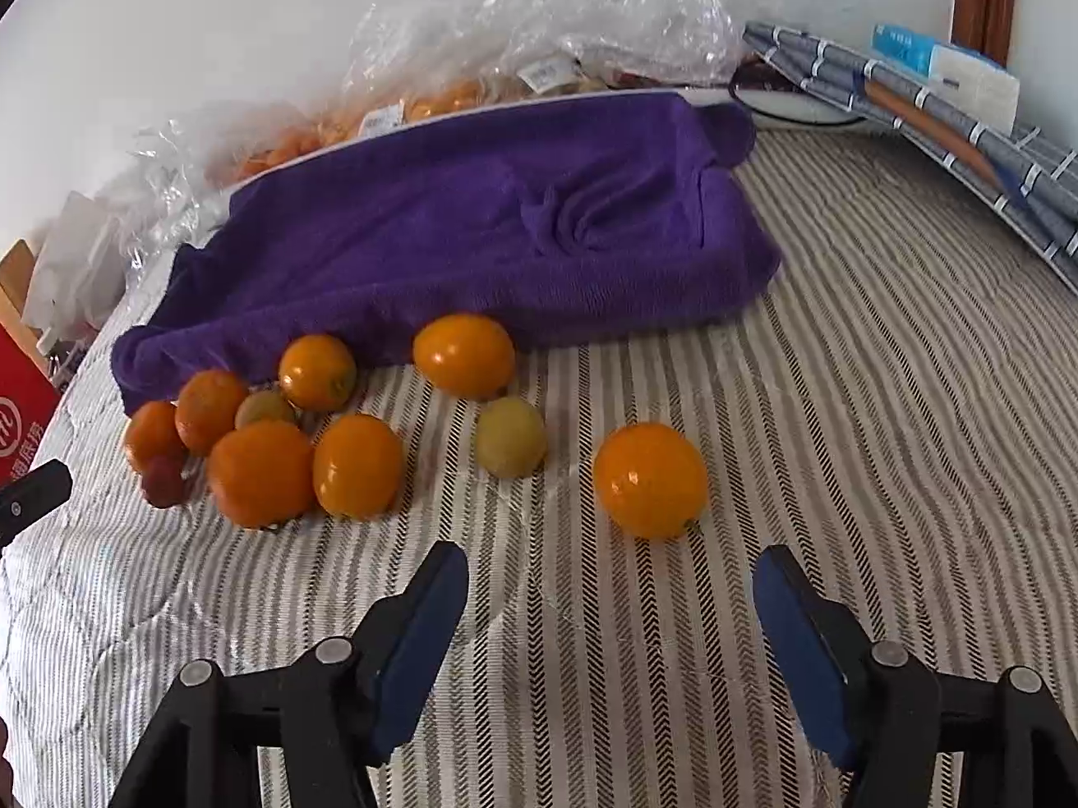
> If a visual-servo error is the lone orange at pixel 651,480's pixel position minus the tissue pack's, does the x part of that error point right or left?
left
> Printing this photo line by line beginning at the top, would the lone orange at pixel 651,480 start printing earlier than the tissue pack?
no
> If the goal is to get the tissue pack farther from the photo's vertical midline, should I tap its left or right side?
left
